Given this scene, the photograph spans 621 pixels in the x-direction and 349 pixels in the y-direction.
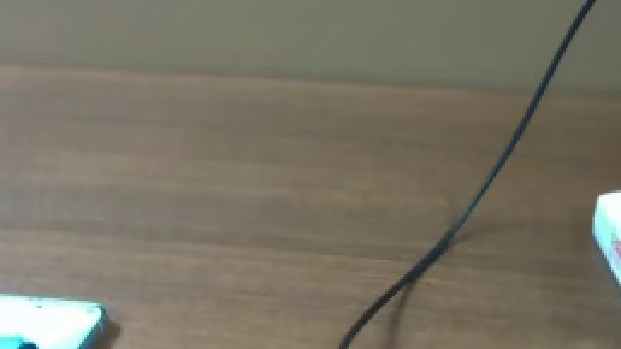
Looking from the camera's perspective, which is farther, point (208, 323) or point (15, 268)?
point (15, 268)

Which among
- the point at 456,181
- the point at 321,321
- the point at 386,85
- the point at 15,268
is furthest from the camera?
the point at 386,85

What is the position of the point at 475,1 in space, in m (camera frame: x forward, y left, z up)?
(0.595, -0.130, 0.136)

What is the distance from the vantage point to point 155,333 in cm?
39.5

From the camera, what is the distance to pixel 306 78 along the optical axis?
2.145 ft

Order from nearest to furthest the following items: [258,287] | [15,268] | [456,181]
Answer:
[258,287]
[15,268]
[456,181]

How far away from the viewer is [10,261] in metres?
0.454

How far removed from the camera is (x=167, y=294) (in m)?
0.420

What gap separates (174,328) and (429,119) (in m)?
0.266

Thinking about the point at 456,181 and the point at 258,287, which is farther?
the point at 456,181

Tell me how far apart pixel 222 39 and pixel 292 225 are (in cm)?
24.4

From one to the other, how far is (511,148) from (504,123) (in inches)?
1.88

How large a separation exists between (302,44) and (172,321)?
30.8 centimetres

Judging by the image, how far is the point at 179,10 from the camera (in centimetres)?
65.2

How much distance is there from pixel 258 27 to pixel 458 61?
0.544 ft

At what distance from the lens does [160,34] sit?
667 millimetres

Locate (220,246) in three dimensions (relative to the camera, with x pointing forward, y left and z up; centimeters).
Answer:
(45.3, 4.8, -3.9)

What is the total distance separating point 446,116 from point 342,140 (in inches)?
3.41

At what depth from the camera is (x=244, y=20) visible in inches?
25.38

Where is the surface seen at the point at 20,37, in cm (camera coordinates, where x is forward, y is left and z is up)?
(69.5, 24.2, 11.8)

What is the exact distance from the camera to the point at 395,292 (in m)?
0.409

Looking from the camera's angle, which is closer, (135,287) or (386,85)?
(135,287)

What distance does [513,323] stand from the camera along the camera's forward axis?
1.254ft
